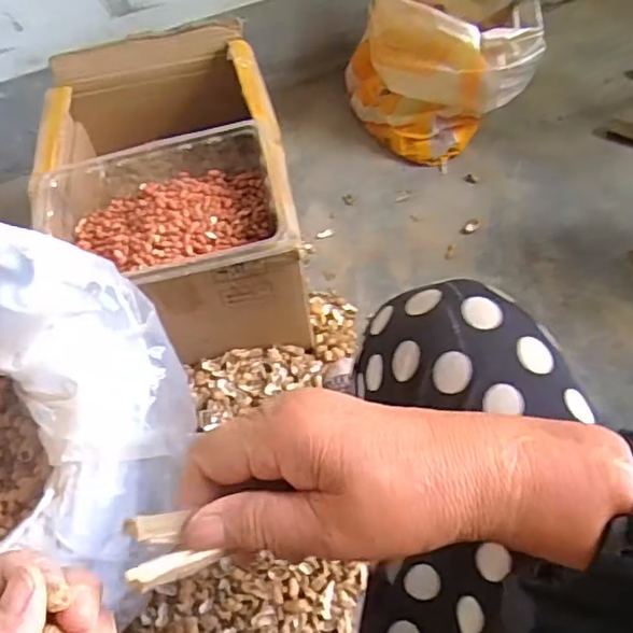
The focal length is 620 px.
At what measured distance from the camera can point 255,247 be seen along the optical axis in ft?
2.41

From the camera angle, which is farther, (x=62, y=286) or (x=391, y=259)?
(x=391, y=259)

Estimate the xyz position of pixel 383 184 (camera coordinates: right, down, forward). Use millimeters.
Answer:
(124, -243, 1150)

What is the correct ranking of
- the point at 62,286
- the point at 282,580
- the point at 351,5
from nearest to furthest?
the point at 62,286, the point at 282,580, the point at 351,5

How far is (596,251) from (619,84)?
0.55m

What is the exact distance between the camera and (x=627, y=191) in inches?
44.27

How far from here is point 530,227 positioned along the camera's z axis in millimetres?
1110

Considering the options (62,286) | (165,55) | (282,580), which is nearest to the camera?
(62,286)

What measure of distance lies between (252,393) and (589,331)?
546 millimetres

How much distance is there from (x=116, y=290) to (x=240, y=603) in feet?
1.38

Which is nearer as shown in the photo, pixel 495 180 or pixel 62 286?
pixel 62 286

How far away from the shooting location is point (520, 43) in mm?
1127

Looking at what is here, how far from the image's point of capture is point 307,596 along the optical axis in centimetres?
75.7

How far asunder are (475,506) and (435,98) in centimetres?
104.2

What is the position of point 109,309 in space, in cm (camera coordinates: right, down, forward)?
(-19.1, -0.6, 57.4)

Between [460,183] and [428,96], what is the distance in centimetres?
16.9

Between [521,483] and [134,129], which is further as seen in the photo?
[134,129]

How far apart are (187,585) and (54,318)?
1.230 feet

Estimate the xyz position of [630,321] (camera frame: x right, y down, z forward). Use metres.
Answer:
(0.498, 0.008, 0.989)

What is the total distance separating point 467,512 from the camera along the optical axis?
23.2cm

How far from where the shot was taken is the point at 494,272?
3.512 feet

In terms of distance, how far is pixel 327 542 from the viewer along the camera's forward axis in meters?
0.23

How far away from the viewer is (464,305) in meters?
0.40
